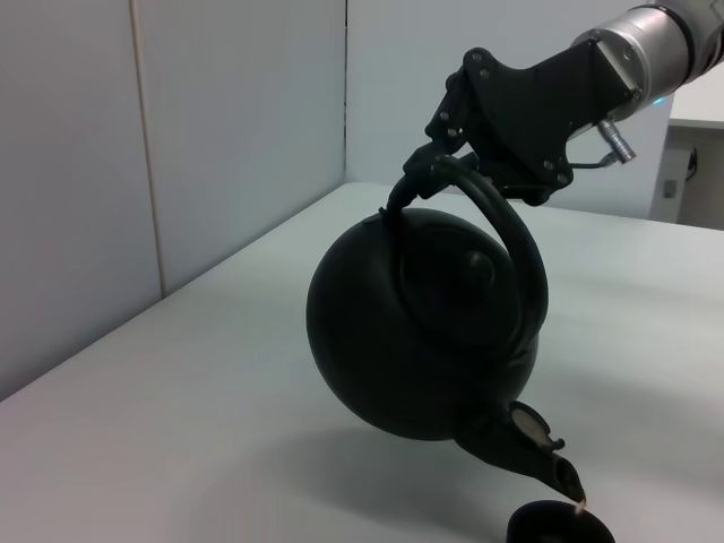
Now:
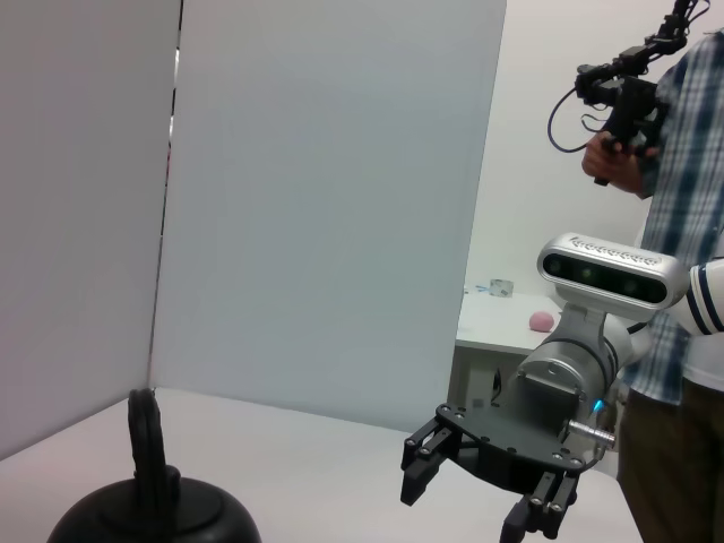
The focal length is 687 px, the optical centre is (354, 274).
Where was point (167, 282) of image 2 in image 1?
[356, 75]
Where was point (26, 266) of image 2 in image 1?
[237, 68]
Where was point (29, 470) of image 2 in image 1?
[264, 258]
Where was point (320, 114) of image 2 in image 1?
out of view
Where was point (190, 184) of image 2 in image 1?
out of view
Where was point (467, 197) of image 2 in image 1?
out of view
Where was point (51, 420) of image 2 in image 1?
[272, 214]
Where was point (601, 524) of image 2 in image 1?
out of view
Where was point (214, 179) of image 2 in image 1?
out of view
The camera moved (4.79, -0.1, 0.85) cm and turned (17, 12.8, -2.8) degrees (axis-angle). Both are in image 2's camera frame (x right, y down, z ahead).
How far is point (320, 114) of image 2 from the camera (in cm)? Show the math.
Match in image 1: out of view, so can't triangulate
Depth by eye ≈ 85.6 cm
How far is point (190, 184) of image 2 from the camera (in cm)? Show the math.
Match in image 1: out of view, so can't triangulate
Depth by eye ≈ 89.1 cm
